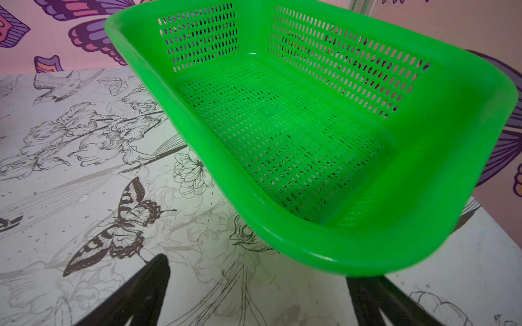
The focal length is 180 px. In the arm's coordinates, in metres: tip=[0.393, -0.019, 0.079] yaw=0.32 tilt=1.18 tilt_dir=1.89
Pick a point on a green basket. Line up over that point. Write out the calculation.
Green basket: at (311, 248)
Where the gripper would land: (257, 264)
Error right in the picture ≈ 0.019 m
Error up in the picture ≈ -0.003 m
Picture right, in the arm's axes = (cos(yaw), sin(yaw)) = (cos(0.32), sin(0.32)) = (0.949, 0.315)
Picture up, in the arm's axes = (-sin(yaw), cos(yaw)) = (-0.315, 0.949)
Move = error right × picture right + error up × picture up = 0.019 × (0.949, 0.315) + (-0.003) × (-0.315, 0.949) = (0.019, 0.003) m
Target = tip + move = (0.393, -0.019) + (0.019, 0.003) = (0.412, -0.016) m
Length of the move = √(0.019² + 0.003²) = 0.019 m
Already lined up (within 0.02 m)? 0.019 < 0.02, so yes
